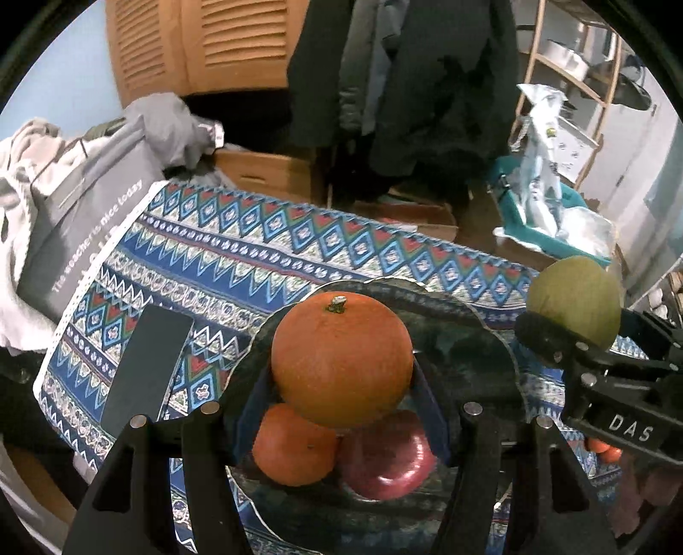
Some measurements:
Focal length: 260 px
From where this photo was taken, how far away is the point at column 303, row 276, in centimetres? It's about 28.4 centimetres away.
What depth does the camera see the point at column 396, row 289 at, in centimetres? Depth: 26.6 centimetres.
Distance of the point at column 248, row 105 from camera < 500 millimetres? No.
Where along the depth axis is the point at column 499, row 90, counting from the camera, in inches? Depth: 12.8 inches.
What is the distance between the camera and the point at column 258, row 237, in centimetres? About 29.9 centimetres from the camera.
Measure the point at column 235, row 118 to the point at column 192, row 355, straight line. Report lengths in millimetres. About 787 millimetres.
